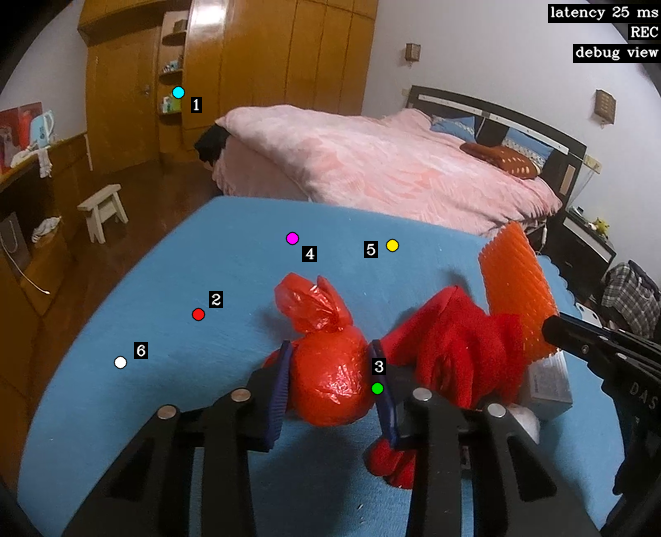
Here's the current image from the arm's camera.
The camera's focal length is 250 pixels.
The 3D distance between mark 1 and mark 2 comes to 2880 millimetres.
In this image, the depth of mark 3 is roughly 90 millimetres.
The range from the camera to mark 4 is 274 millimetres.
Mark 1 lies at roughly 1694 millimetres from the camera.
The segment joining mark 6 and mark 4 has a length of 211 millimetres.
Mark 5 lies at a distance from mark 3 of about 221 millimetres.
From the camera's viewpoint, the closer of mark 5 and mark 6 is mark 6.
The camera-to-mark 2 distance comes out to 179 millimetres.
